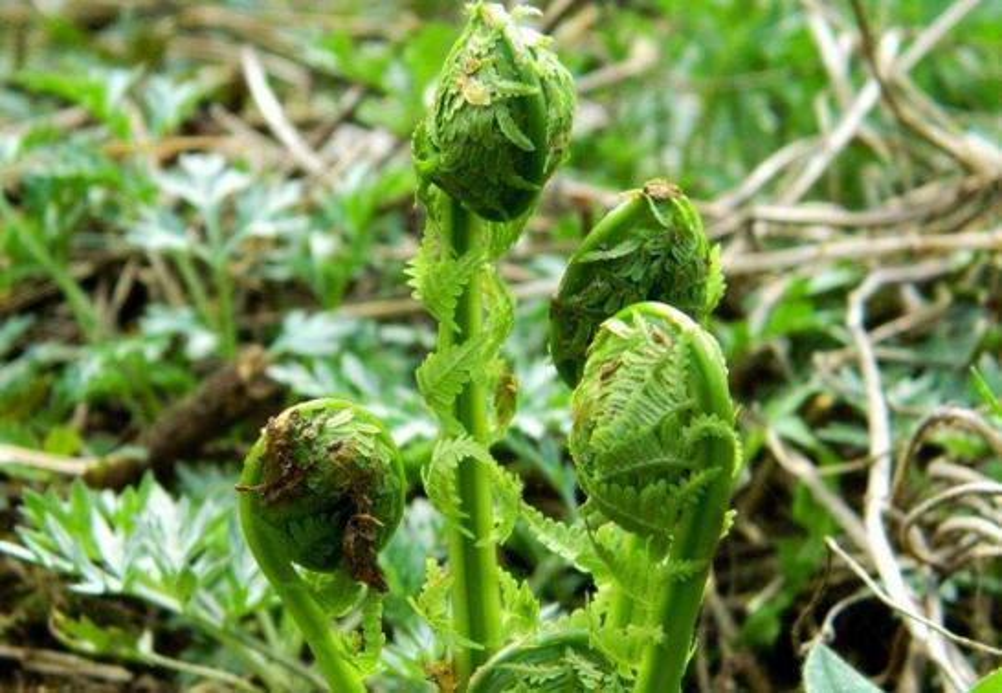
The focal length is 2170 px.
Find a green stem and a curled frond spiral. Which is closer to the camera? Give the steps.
Green stem: pixel (472, 481), depth: about 39.0 cm
Curled frond spiral: pixel (650, 418), depth: about 34.0 cm
Depths: 34.0 < 39.0
Answer: curled frond spiral
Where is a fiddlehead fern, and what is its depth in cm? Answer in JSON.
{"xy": [634, 270], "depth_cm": 37.3}
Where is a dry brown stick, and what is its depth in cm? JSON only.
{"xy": [191, 420], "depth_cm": 57.1}
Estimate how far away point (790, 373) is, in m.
0.62
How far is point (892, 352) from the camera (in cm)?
62.0
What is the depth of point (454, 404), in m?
0.39
